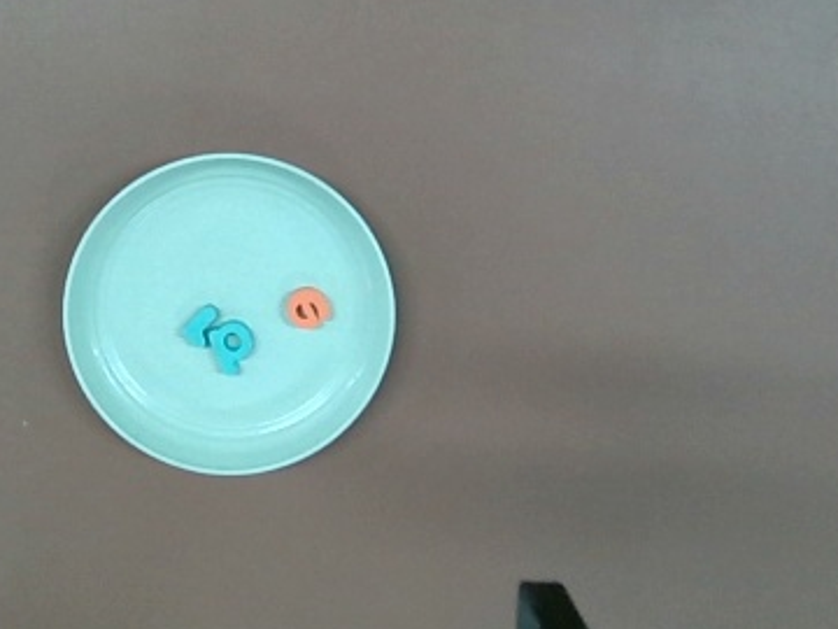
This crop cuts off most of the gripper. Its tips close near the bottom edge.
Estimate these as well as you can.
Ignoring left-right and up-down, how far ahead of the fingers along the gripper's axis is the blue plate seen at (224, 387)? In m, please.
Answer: 0.399
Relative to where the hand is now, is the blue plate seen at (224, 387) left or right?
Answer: left
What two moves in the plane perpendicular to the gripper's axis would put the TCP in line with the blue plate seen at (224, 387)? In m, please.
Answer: left by 0.045, down by 0.058
